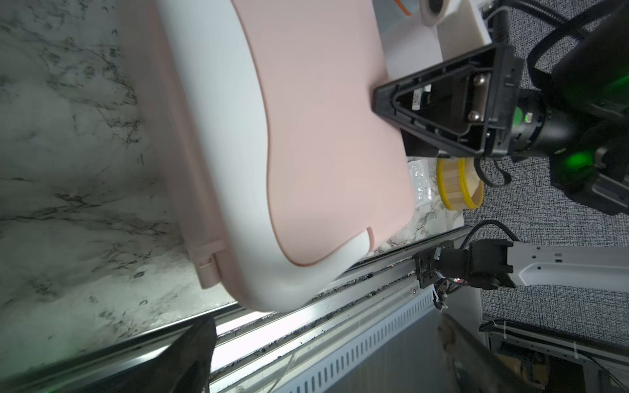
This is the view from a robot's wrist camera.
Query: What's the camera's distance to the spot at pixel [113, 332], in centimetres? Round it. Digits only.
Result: 17
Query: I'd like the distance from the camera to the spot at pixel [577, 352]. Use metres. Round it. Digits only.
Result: 0.55
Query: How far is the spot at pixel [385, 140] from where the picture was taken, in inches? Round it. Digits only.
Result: 6
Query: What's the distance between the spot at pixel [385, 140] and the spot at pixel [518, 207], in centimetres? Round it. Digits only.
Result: 73
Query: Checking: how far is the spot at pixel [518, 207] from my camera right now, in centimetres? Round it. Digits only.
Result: 65
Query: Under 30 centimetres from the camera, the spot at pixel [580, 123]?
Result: Yes
